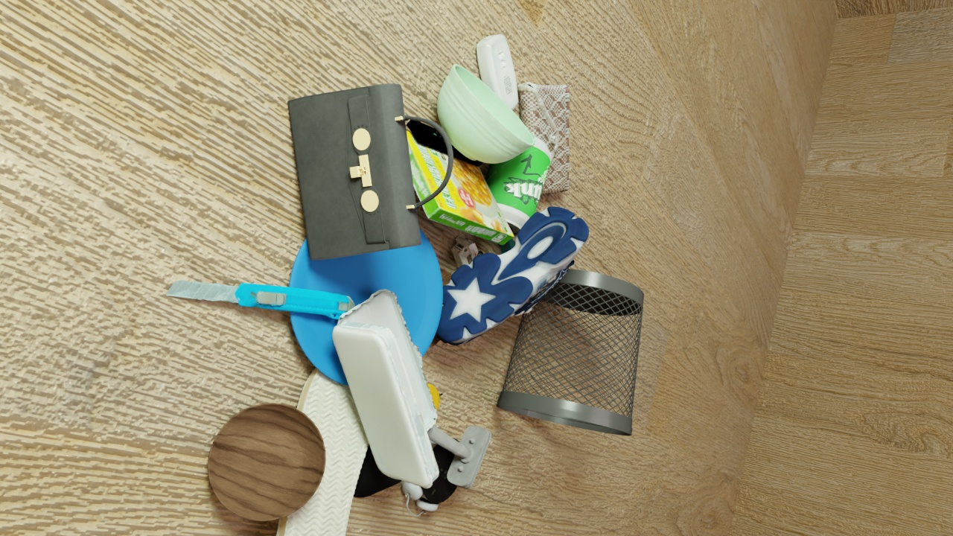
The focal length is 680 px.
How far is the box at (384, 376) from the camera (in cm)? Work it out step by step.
Edge pixels: (367, 298), (429, 488)
Real size parallel to the image plane ≈ 23.3 cm
Size in pixels = sqrt((429 - 367)^2 + (488 - 298)^2) = 200 px
Distance = focal length * real size / size in pixels = 680 * 23.3 / 200 = 79.2 cm
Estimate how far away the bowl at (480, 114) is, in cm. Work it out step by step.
Edge pixels: (451, 67), (532, 146)
Real size parallel to the image plane ≈ 15.4 cm
Size in pixels = sqrt((532 - 451)^2 + (146 - 67)^2) = 113 px
Distance = focal length * real size / size in pixels = 680 * 15.4 / 113 = 92.7 cm
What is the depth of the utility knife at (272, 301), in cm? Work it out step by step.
Edge pixels: (172, 283), (351, 308)
Real size parallel to the image plane ≈ 19.3 cm
Size in pixels = sqrt((351 - 172)^2 + (308 - 283)^2) = 181 px
Distance = focal length * real size / size in pixels = 680 * 19.3 / 181 = 72.5 cm
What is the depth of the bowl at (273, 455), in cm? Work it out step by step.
Edge pixels: (266, 404), (266, 521)
Real size parallel to the image plane ≈ 12.6 cm
Size in pixels = 521 - 404 = 117 px
Distance = focal length * real size / size in pixels = 680 * 12.6 / 117 = 73.2 cm
